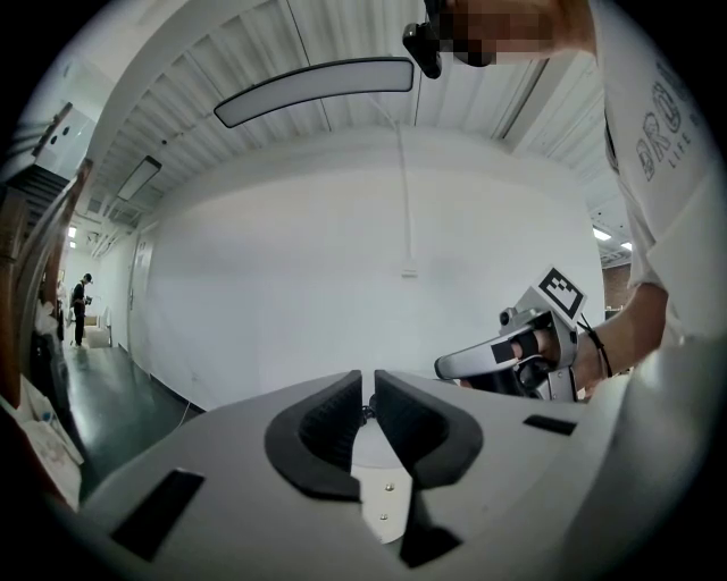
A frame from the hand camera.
**Question:** How far is the point at (291, 326) from me, looking through this camera? Use centimeters. Use a full sentence.
**Answer:** Relative to the camera, the point at (291, 326) sits at a depth of 97.7 cm.

**Question:** How far into the scene is the point at (277, 351), counting from the camera? Use centimeters. Use a full sentence.
**Answer:** The image puts the point at (277, 351) at a depth of 97.0 cm.

**Question:** Distance between the point at (277, 351) and the point at (291, 326) please
Use centimeters. Use a full sentence.
**Answer:** Taking depth into account, the point at (277, 351) and the point at (291, 326) are 19.3 cm apart.

**Question:** Work out how far the point at (445, 225) is from the point at (342, 186). Use centimeters. Use a full sentence.
**Answer:** As the crow flies, the point at (445, 225) to the point at (342, 186) is 70.9 cm.

